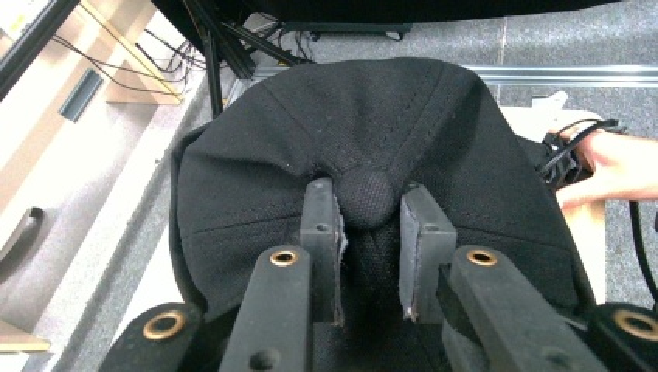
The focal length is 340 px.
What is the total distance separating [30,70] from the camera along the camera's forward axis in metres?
1.095

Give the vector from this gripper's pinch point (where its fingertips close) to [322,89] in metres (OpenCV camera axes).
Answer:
(-0.012, -0.042, 0.007)

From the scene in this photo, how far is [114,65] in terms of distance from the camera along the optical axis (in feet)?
4.418

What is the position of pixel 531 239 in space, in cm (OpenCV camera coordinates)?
(6.1, 1.6, 10.1)

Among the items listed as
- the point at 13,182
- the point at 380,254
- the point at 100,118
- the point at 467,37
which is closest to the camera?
the point at 380,254

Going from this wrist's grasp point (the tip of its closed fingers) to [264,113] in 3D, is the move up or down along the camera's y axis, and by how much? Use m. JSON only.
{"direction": "up", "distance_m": 0.033}

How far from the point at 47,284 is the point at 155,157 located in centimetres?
68.1

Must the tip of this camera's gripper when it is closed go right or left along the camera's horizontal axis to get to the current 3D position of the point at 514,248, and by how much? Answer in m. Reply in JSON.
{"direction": "right", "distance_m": 0.045}

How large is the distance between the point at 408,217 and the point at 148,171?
1.645 meters

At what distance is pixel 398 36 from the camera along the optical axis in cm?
143.6

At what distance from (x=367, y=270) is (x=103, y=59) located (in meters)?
1.587

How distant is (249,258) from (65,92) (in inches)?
58.53

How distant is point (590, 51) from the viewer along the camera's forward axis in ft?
3.867

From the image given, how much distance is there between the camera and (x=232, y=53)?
142.4cm

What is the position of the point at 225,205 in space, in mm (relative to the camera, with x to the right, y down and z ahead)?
(-34, 6, 111)

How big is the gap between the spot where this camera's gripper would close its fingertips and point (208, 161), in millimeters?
57

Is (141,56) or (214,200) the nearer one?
(214,200)

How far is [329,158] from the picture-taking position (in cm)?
9.9

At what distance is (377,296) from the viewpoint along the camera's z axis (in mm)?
95

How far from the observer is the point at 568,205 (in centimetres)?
34.5

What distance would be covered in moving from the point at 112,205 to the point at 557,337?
5.697 ft

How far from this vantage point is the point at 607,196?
13.17 inches

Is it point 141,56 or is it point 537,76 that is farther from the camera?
point 141,56

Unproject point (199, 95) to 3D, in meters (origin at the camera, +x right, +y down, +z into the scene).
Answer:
(-0.637, -0.447, 1.647)

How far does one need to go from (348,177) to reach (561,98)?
0.298m

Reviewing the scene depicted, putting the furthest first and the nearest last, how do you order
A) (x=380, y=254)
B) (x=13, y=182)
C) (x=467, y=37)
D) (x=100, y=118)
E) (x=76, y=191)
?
(x=100, y=118) → (x=76, y=191) → (x=467, y=37) → (x=13, y=182) → (x=380, y=254)
